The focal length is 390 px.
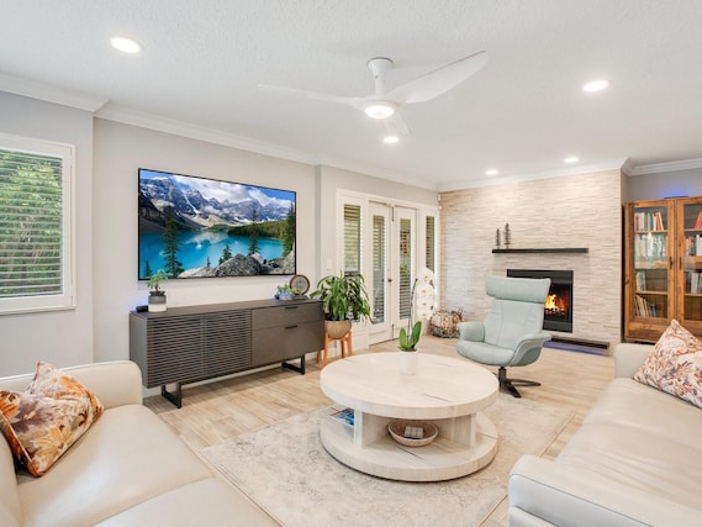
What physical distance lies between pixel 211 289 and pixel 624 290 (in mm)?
5023

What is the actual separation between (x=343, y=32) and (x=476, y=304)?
4.92m

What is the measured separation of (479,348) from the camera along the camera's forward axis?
3575 mm

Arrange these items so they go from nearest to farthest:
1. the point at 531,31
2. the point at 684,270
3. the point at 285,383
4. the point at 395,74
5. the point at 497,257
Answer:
1. the point at 531,31
2. the point at 395,74
3. the point at 285,383
4. the point at 684,270
5. the point at 497,257

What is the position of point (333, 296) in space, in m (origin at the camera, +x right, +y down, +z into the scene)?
(-0.19, 0.37, 4.36)

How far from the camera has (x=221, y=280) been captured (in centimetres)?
401

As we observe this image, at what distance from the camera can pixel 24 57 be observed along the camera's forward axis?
8.00 ft

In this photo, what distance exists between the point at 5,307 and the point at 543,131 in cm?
462

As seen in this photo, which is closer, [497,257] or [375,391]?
[375,391]

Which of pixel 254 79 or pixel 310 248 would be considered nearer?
pixel 254 79

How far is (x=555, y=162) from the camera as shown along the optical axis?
5001 millimetres

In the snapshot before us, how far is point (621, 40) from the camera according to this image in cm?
217

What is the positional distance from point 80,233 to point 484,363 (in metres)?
3.48

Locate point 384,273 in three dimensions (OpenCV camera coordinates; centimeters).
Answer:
(49, 14, 571)

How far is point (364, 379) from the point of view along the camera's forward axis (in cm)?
255

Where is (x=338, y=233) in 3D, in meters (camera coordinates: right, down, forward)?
(-0.15, -0.37, 4.94)

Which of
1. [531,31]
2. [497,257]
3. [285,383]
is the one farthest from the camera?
[497,257]

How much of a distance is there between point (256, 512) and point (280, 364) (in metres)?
3.23

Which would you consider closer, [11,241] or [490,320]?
[11,241]

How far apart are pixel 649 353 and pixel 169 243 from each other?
3816mm

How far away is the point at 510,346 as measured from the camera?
3723 mm

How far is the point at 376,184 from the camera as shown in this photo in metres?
5.50

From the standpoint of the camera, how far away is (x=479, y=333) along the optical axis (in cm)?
391
